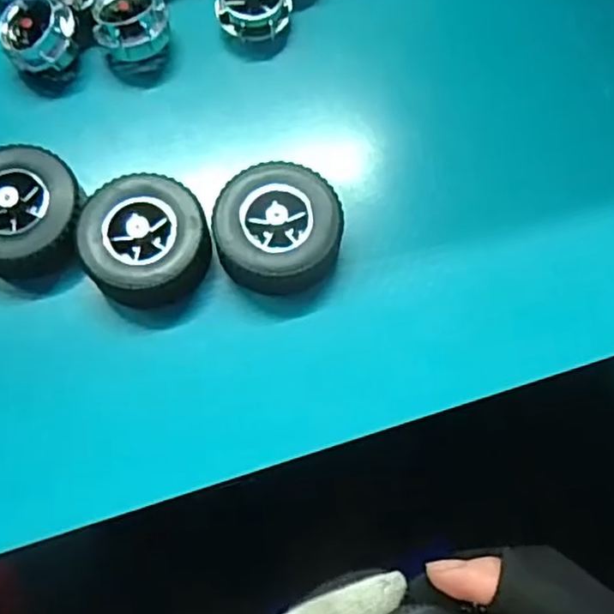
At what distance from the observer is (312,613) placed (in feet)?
0.812

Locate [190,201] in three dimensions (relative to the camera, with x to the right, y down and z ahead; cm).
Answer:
(-3.4, -3.1, 19.8)

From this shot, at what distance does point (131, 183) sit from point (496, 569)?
0.172 meters

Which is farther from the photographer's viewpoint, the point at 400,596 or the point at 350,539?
the point at 350,539

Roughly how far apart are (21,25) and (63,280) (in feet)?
0.288

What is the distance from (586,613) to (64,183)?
8.32 inches

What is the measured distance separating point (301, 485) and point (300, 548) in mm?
72

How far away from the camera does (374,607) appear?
9.73 inches

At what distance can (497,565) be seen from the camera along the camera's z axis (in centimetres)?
22.9

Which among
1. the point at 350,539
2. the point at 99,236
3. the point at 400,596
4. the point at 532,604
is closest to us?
the point at 99,236

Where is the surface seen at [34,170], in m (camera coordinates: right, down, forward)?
(-0.082, -0.041, 0.201)

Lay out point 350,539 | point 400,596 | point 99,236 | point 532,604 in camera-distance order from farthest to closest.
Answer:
point 350,539 > point 400,596 > point 532,604 > point 99,236

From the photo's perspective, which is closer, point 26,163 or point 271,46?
point 26,163

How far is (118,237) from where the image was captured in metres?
0.196

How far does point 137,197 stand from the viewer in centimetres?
19.9

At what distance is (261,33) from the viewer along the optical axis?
22.4 cm

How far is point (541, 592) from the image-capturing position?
22.5 centimetres

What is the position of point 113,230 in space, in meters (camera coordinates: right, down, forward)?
(-0.057, -0.022, 0.196)

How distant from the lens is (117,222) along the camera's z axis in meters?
0.197

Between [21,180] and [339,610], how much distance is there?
0.182 m

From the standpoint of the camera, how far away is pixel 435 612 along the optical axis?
0.791ft

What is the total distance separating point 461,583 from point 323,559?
0.560 meters
